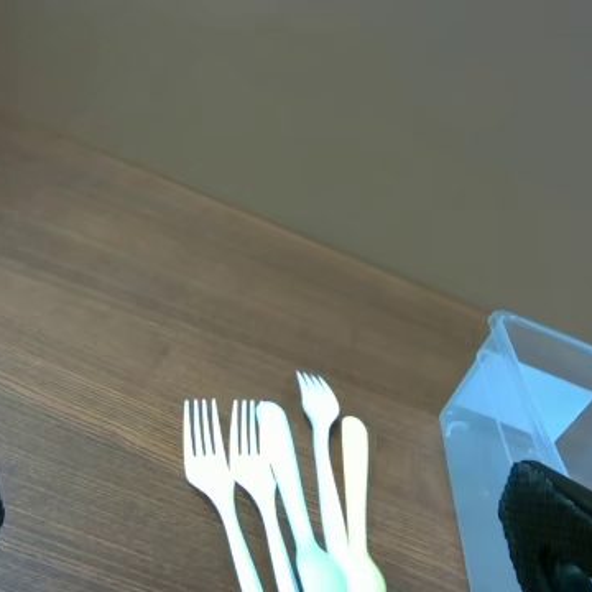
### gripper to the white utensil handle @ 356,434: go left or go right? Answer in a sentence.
I'd say right.

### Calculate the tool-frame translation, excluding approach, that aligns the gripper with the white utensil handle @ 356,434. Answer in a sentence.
Move 69mm right and 175mm down.

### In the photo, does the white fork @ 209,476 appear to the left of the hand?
Yes.

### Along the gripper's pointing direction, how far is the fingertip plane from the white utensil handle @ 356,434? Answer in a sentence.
The white utensil handle @ 356,434 is 218mm ahead.

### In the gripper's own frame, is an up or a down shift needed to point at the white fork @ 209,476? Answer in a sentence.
It's down.

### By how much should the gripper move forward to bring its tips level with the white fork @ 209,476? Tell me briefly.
Around 157mm forward.

